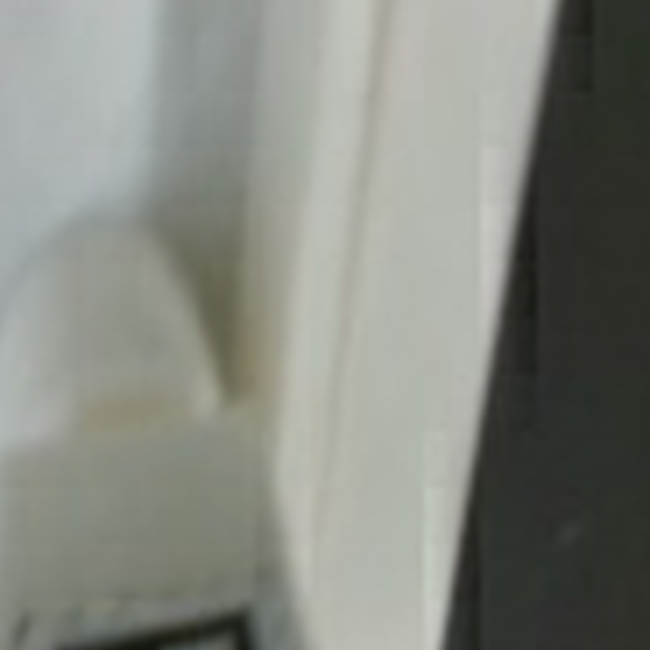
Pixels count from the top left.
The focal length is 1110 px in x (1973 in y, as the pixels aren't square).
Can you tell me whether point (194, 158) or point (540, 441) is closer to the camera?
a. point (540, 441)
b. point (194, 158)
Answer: b
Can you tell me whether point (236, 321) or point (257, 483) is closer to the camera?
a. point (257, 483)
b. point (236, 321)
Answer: a
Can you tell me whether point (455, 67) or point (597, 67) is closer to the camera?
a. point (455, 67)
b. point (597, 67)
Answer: a
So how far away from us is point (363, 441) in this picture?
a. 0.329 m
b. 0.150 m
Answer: b
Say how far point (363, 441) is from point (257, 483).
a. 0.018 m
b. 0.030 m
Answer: b
